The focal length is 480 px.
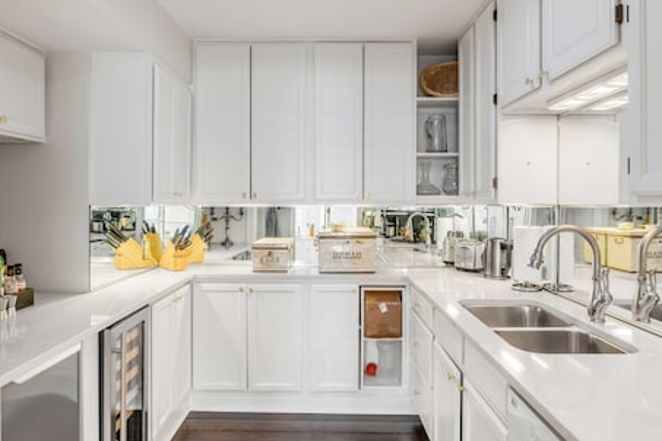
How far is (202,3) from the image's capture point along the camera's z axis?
113 inches

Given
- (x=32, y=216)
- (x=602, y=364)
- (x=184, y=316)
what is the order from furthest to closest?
(x=184, y=316)
(x=32, y=216)
(x=602, y=364)

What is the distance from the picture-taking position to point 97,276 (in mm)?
2623

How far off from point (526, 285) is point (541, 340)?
66 cm

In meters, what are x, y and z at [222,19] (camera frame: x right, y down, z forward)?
(-0.71, -1.32, 3.11)

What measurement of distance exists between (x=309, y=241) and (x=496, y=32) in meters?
1.92

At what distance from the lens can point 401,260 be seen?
12.3ft

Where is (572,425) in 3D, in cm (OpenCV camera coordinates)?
(53, 45, 107)

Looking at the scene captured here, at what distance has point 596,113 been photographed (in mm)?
2387

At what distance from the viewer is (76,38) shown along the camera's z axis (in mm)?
2350

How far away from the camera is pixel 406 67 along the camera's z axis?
11.3 ft

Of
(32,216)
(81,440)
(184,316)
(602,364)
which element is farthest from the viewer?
(184,316)

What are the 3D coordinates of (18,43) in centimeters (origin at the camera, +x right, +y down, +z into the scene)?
(-148, -84, 223)

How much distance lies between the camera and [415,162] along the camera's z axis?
11.5 feet

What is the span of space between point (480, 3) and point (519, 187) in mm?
1141

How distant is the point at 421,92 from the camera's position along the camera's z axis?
3.64 meters

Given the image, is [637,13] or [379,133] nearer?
[637,13]

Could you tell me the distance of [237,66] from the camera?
3462 mm

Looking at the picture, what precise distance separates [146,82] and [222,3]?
2.19 feet

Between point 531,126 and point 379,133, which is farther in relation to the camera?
point 379,133

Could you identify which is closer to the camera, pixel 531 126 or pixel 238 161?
pixel 531 126

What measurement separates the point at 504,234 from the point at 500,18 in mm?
1395

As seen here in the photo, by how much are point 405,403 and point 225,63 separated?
2.69 meters
